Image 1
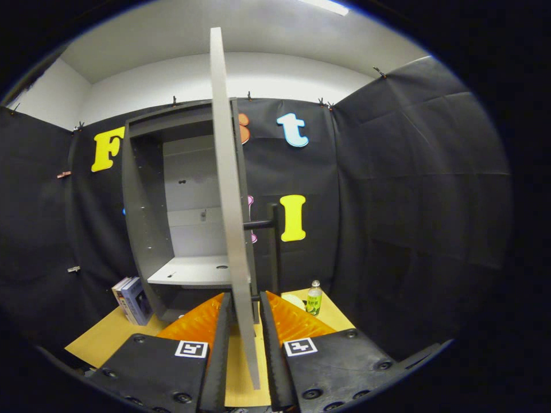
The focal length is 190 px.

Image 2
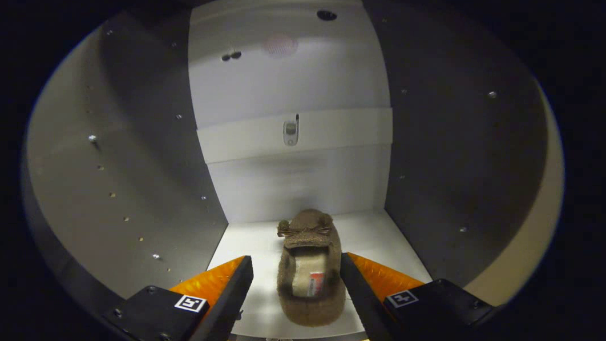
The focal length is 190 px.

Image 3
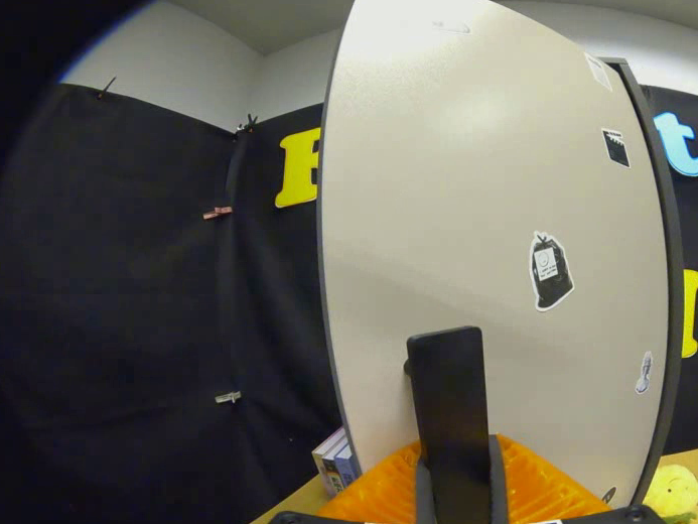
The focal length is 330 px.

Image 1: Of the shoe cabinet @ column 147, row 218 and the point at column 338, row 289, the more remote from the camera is the point at column 338, row 289.
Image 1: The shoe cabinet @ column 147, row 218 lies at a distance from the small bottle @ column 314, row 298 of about 77.7 centimeters.
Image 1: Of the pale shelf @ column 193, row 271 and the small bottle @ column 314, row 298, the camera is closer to the pale shelf.
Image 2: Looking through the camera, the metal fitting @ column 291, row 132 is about 30.8 centimeters away.
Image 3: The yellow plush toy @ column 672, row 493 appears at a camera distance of 24.2 centimeters.
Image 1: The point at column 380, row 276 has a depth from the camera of 90.4 centimeters.
